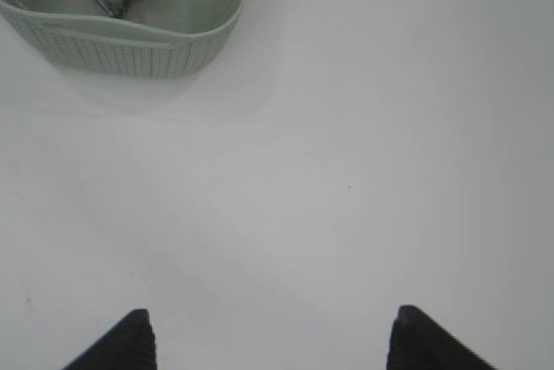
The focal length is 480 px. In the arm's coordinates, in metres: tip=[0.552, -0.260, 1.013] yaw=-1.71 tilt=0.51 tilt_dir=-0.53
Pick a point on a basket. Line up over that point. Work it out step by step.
Basket: pixel (166, 39)
Where the gripper would land: (197, 269)
Gap right in the picture ~ -0.023 m
Gap up in the picture ~ 0.132 m
Picture right, in the arm's axes = (cos(yaw), sin(yaw)) = (cos(-1.71), sin(-1.71)) = (-0.139, -0.990)
Picture up, in the arm's axes = (-sin(yaw), cos(yaw)) = (0.990, -0.139)
Move = gap right * picture right + gap up * picture up = -0.023 * (-0.139, -0.990) + 0.132 * (0.990, -0.139) = (0.134, 0.004) m
Target = tip + move = (0.552, -0.260) + (0.134, 0.004) = (0.686, -0.256) m
Distance to move = sqrt(0.134**2 + 0.004**2) = 0.134 m
Lined up to begin with (within 0.02 m)? 0.134 >= 0.02, so no
